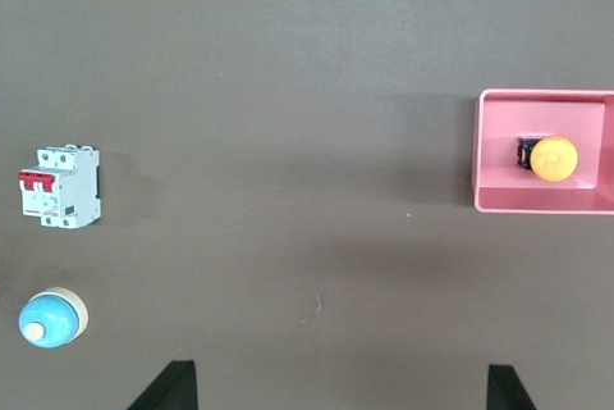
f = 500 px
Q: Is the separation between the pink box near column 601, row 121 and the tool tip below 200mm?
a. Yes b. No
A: b
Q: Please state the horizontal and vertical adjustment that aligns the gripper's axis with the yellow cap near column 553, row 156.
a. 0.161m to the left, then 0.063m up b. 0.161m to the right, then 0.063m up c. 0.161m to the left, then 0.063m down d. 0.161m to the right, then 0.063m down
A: b
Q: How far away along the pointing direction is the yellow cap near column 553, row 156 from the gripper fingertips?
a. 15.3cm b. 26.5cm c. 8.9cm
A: b
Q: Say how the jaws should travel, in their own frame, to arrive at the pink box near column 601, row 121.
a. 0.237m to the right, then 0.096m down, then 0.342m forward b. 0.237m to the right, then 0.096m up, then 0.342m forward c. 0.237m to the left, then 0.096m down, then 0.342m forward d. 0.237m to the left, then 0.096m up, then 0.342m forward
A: b
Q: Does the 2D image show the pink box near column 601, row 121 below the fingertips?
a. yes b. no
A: b
